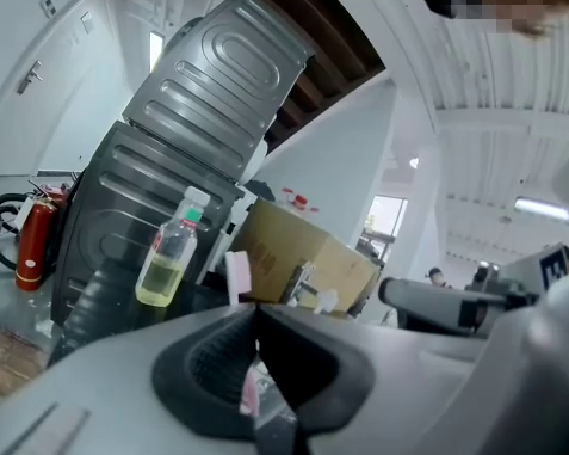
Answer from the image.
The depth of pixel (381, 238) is 3.557m.
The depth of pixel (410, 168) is 2.300m.
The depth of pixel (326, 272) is 0.674m.
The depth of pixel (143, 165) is 0.436m.
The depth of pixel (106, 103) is 1.675m.
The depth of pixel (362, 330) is 0.071m.
